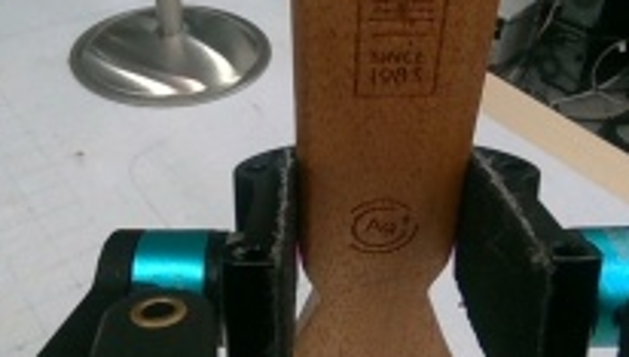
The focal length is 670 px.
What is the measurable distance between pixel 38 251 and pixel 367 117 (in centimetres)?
29.7

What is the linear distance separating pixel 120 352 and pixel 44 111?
0.415 m

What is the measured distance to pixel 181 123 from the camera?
0.434 meters

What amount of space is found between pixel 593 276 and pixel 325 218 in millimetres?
38

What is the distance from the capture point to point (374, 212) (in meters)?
0.095

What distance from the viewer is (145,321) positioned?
0.215 feet

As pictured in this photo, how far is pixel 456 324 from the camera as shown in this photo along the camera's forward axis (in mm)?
319

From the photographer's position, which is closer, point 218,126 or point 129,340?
point 129,340

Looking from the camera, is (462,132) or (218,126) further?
(218,126)

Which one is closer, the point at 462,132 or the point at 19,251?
the point at 462,132

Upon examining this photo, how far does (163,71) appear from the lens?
1.545 feet

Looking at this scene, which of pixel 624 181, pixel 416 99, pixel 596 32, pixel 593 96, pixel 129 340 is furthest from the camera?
pixel 593 96

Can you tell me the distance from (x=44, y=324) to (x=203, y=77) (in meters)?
0.218

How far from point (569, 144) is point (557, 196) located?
0.207ft

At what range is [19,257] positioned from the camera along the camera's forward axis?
33.7 centimetres

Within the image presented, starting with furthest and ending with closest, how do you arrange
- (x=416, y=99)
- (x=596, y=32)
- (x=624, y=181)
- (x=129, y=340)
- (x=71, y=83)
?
1. (x=596, y=32)
2. (x=71, y=83)
3. (x=624, y=181)
4. (x=416, y=99)
5. (x=129, y=340)

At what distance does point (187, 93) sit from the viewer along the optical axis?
454 mm

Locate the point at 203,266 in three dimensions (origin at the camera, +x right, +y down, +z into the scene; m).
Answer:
(-0.013, 0.010, 0.078)

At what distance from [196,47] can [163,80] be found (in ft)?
0.144

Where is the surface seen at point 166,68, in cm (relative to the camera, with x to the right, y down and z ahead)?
(-10.6, -7.8, 47.3)

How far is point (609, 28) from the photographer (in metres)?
1.612

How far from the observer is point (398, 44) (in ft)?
0.277

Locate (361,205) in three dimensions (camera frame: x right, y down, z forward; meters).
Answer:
(0.007, 0.004, 0.095)
